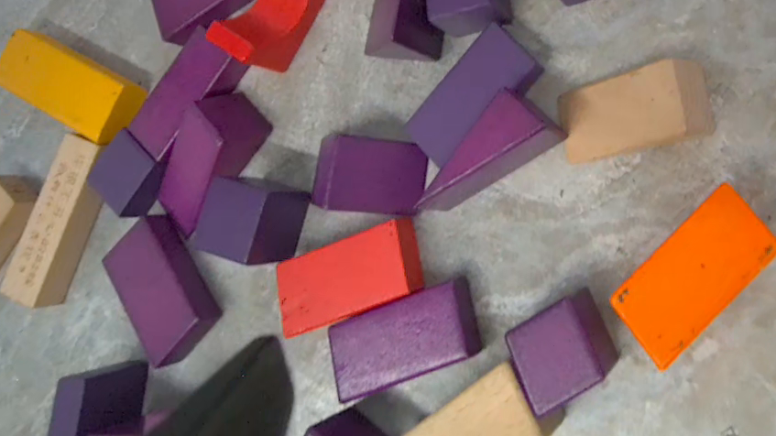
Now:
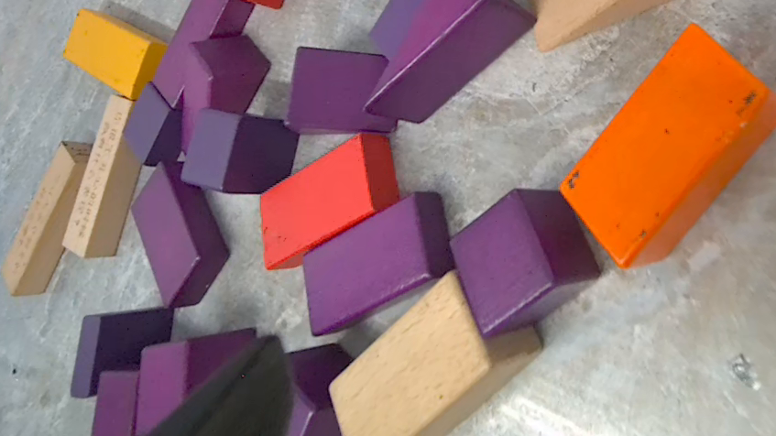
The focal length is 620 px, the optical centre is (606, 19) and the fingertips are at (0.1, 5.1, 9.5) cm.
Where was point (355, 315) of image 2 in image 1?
[383, 386]
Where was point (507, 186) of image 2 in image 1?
[537, 279]
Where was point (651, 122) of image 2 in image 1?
[691, 256]
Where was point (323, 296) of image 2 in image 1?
[352, 368]
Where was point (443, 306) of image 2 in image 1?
[499, 390]
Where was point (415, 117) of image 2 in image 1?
[445, 206]
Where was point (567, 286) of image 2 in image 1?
[604, 375]
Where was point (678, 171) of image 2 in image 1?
[711, 298]
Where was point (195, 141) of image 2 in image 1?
[200, 204]
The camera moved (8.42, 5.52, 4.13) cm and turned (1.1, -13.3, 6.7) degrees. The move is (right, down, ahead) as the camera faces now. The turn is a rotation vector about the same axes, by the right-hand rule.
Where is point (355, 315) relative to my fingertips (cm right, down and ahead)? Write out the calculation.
In image 1: (383, 386)
Lens distortion: small
With the camera's turn undone = (383, 386) rotated by (-1.1, 13.3, -6.7) degrees = (576, 399)
Disparity in x = 576 - 355 = 221 px
Pixels from centre = 576 - 606 = -30 px
Depth = (focal length * move right - pixels from centre * move ahead) / disparity = (620 * 8.42 - (-30) * 4.13) / 221 = (5220.4 - (-123.9)) / 221 = 5344.3 / 221 = 24.2 cm
Right of the camera ≈ -9.8 cm
Down from the camera ≈ 10.8 cm
Offset = (right, down, depth) - fingertips = (-9.8, 10.8, 24.2) - (0.1, 5.1, 9.5) = (-9.9, 5.7, 14.7) cm
Between the fingers? no
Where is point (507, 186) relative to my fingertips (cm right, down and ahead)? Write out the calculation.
In image 1: (537, 279)
Lens distortion: small
With the camera's turn undone = (537, 279) rotated by (-1.1, 13.3, -6.7) degrees = (713, 293)
Disparity in x = 713 - 507 = 206 px
Pixels from centre = 713 - 606 = 107 px
Depth = (focal length * move right - pixels from centre * move ahead) / disparity = (620 * 8.42 - 107 * 4.13) / 206 = (5220.4 - 441.91) / 206 = 4778.49 / 206 = 23.2 cm
Right of the camera ≈ -3.7 cm
Down from the camera ≈ 5.8 cm
Offset = (right, down, depth) - fingertips = (-3.7, 5.8, 23.2) - (0.1, 5.1, 9.5) = (-3.8, 0.7, 13.7) cm
Between the fingers? no
